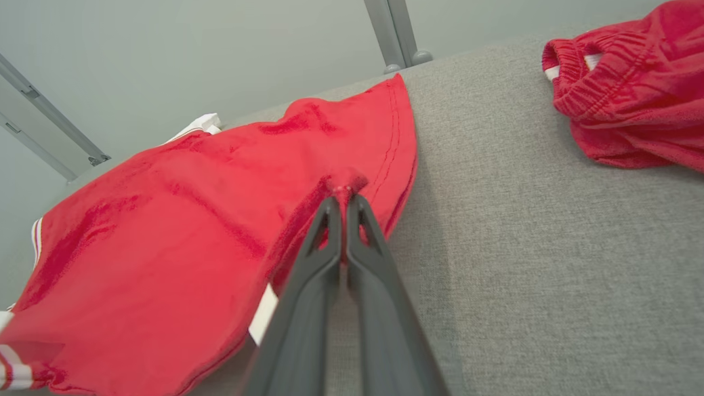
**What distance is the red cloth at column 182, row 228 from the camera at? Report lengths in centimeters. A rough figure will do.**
28 centimeters

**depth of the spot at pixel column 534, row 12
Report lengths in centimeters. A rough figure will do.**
56 centimeters

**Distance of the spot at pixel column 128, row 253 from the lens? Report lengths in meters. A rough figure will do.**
0.28 meters

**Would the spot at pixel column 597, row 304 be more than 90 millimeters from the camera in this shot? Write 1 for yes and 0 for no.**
1

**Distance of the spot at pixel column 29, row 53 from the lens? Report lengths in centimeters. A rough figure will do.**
74 centimeters

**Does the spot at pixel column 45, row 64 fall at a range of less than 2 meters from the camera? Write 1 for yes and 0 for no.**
1

